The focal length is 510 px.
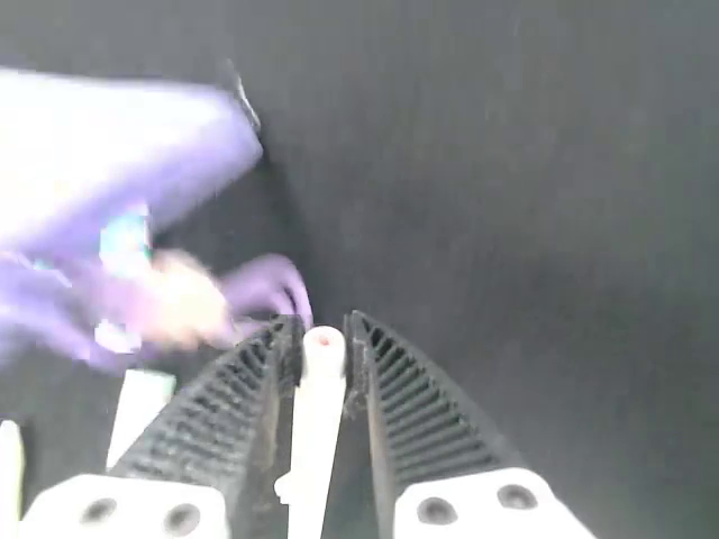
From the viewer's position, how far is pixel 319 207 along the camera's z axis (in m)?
0.24

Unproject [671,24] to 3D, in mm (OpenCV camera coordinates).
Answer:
(150, -113, 240)

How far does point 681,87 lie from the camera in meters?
0.24

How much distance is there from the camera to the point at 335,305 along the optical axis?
0.24 metres

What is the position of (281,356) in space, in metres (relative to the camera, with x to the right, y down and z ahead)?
(-0.017, 0.022, 0.122)

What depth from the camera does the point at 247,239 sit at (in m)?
0.24

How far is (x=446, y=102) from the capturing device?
0.24 meters

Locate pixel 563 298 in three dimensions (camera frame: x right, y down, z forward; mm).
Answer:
(94, 16, 229)

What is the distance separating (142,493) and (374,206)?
0.18 metres

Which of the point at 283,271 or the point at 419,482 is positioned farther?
the point at 283,271

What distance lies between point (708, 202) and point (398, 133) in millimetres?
143

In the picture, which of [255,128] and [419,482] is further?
[255,128]

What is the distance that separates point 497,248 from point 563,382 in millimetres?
65

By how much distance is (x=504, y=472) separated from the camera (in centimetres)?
8.2

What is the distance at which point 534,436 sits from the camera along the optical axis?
8.77 inches

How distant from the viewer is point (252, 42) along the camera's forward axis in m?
0.26

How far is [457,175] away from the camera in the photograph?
0.787 ft

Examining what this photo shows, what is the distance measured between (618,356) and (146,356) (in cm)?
21.4

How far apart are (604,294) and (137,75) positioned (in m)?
0.25

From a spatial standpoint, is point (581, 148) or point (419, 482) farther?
point (581, 148)
